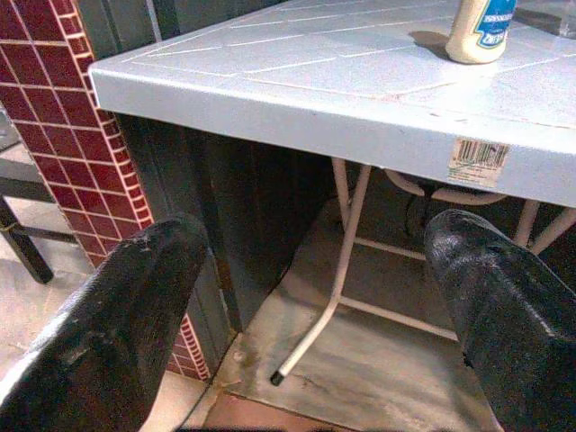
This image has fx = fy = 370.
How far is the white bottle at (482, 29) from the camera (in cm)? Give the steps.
Real size ≈ 5.0 cm
Edge pixels: (454, 23), (506, 35)
Size in the image = √((506 − 454)² + (35 − 23)²) = 53 px
Distance from the camera = focal length × real size / size in the image = 370 × 5.0 / 53 = 34.9 cm
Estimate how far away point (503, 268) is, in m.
0.072
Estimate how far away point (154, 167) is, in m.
0.509
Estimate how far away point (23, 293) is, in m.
1.061
